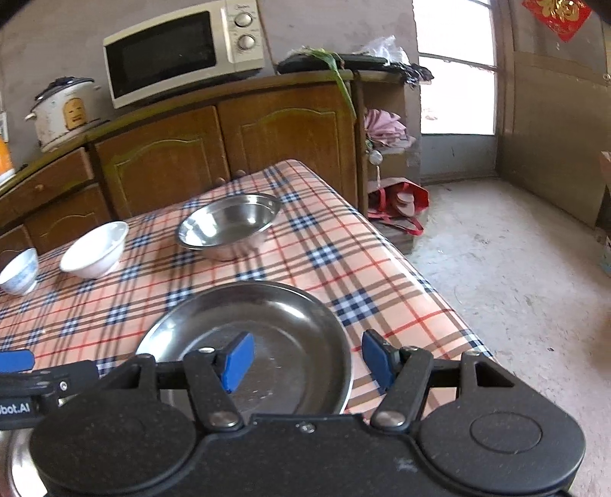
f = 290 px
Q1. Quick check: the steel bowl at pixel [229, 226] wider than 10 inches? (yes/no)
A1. no

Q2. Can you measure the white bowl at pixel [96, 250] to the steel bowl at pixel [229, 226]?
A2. I'd say 11.1 inches.

